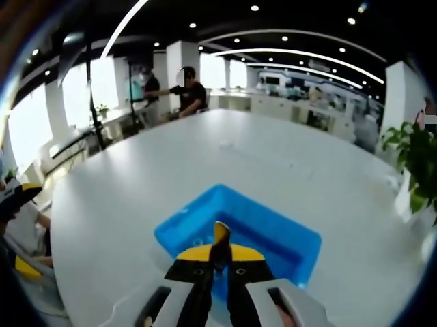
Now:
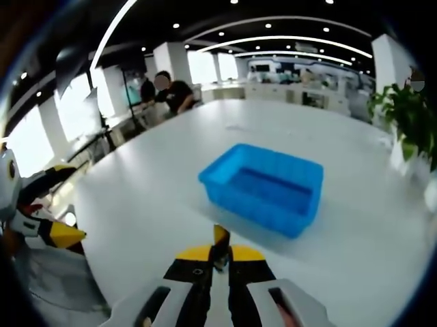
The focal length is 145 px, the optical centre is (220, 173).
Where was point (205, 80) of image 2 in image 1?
[214, 85]
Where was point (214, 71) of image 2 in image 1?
[224, 77]
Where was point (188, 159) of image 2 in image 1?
[164, 184]
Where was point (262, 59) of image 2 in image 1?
[273, 72]
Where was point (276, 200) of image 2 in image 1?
hidden
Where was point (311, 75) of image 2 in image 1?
[319, 94]
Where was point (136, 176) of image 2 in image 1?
[110, 193]
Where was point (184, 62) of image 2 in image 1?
[196, 63]
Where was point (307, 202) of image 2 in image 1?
[290, 272]
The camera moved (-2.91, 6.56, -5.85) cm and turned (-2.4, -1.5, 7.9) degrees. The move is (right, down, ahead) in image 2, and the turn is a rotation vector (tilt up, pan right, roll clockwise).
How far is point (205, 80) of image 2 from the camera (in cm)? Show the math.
Same point in image 1: (214, 85)
Lens distortion: too large to triangulate
Depth ≈ 417.0 cm
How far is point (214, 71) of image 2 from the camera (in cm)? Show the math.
Same point in image 1: (224, 77)
Lens distortion: too large to triangulate
Depth ≈ 432.0 cm
